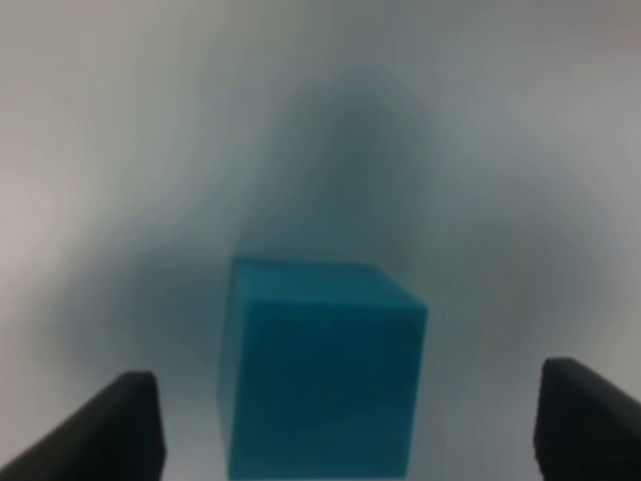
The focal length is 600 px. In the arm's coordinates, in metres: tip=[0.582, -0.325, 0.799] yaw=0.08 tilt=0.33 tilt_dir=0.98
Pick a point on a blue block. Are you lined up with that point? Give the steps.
Blue block: at (324, 338)
Going straight down, the gripper lands at: (338, 394)
Error right in the image ≈ -0.003 m
Error up in the image ≈ 0.011 m
Image right, in the arm's axes = (cos(yaw), sin(yaw)) = (cos(0.08), sin(0.08)) = (0.997, 0.080)
Image up, in the arm's axes = (-sin(yaw), cos(yaw)) = (-0.080, 0.997)
Move = error right × image right + error up × image up = -0.003 × (0.997, 0.080) + 0.011 × (-0.080, 0.997) = (-0.004, 0.011) m
Target = tip + move = (0.582, -0.325) + (-0.004, 0.011) = (0.578, -0.314) m
Distance to move = √((-0.004)² + 0.011²) = 0.012 m
Lined up (within 0.02 m)? 0.012 < 0.02, so yes
